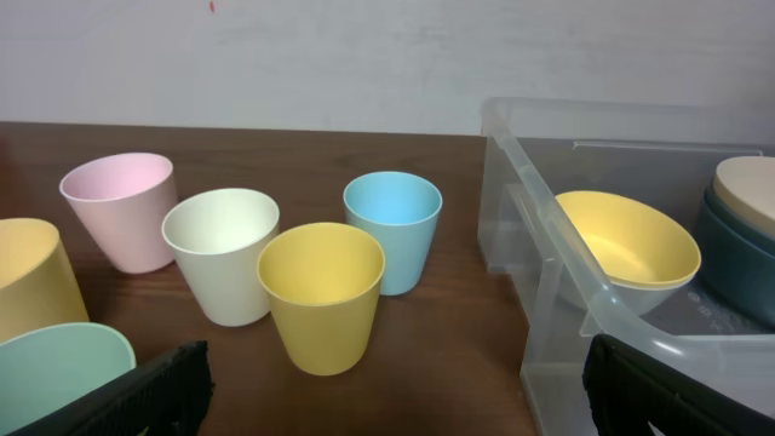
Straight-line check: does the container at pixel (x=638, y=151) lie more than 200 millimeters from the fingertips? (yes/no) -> Yes
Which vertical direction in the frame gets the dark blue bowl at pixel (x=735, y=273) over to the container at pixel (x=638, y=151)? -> Up
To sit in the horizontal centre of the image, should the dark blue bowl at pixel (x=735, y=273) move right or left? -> Left
